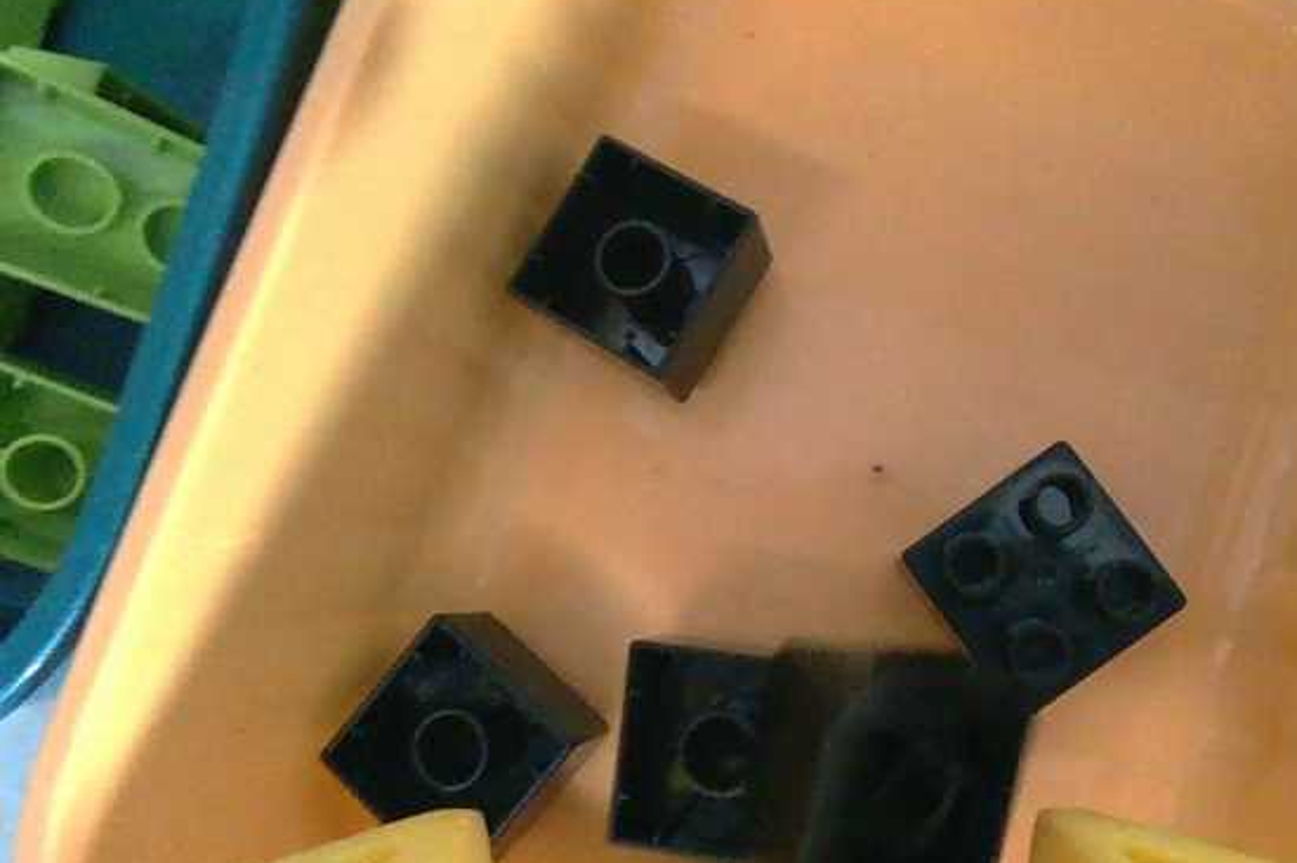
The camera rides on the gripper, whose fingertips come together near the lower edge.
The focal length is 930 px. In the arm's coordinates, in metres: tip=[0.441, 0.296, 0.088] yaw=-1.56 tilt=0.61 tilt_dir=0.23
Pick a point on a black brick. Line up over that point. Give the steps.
Black brick: at (918, 776)
Going straight down, the gripper lands at: (790, 811)
Gap right in the image ≈ 0.016 m
Gap up in the image ≈ 0.005 m
Image right, in the arm's axes = (cos(yaw), sin(yaw)) = (cos(-1.56), sin(-1.56)) = (0.011, -1.000)
Image up, in the arm's axes = (-sin(yaw), cos(yaw)) = (1.000, 0.011)
Move = gap right * image right + gap up * image up = 0.016 * (0.011, -1.000) + 0.005 * (1.000, 0.011) = (0.005, -0.016) m
New position = tip + move = (0.441, 0.296) + (0.005, -0.016) = (0.446, 0.280) m
Distance to move = sqrt(0.005^2 + (-0.016)^2) = 0.017 m
Lined up already (within 0.02 m)? 0.017 < 0.02, so yes
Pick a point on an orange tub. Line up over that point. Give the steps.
Orange tub: at (1133, 215)
Going straight down, the gripper lands at: (790, 811)
Gap right in the image ≈ 0.057 m
Gap up in the image ≈ 0.096 m
Image right, in the arm's axes = (cos(yaw), sin(yaw)) = (cos(-1.56), sin(-1.56)) = (0.011, -1.000)
Image up, in the arm's axes = (-sin(yaw), cos(yaw)) = (1.000, 0.011)
Move = gap right * image right + gap up * image up = 0.057 * (0.011, -1.000) + 0.096 * (1.000, 0.011) = (0.097, -0.056) m
New position = tip + move = (0.441, 0.296) + (0.097, -0.056) = (0.538, 0.240) m
Distance to move = sqrt(0.097^2 + (-0.056)^2) = 0.112 m
Lined up already (within 0.02 m)? 0.112 >= 0.02, so no
